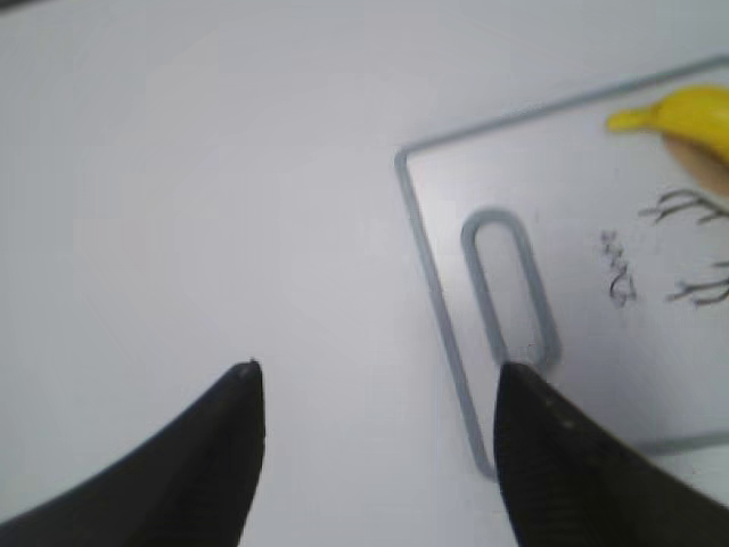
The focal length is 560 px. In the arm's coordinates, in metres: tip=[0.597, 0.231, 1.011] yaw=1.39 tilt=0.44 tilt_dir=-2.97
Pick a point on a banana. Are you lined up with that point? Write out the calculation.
Banana: pixel (691, 114)
Where the gripper would land: (431, 326)
Error right in the image ≈ 0.145 m
Error up in the image ≈ 0.124 m
Image right, in the arm's axes = (cos(yaw), sin(yaw)) = (cos(1.39), sin(1.39)) = (0.180, 0.984)
Image up, in the arm's axes = (-sin(yaw), cos(yaw)) = (-0.984, 0.180)
Move = error right · image right + error up · image up = 0.145 · (0.180, 0.984) + 0.124 · (-0.984, 0.180) = (-0.096, 0.165) m
Goal = tip + move = (0.597, 0.231) + (-0.096, 0.165) = (0.501, 0.396) m
Distance to move = √((-0.096)² + 0.165²) = 0.191 m
Lined up (within 0.02 m)? 0.191 ≥ 0.02, so no
